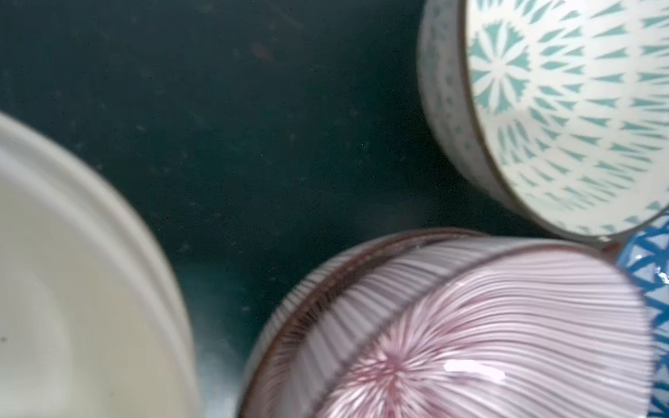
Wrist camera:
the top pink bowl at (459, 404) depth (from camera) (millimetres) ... 135
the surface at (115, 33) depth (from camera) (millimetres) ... 122
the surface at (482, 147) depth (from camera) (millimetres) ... 106
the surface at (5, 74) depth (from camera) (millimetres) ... 112
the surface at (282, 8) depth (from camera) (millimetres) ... 140
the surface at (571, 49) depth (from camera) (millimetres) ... 160
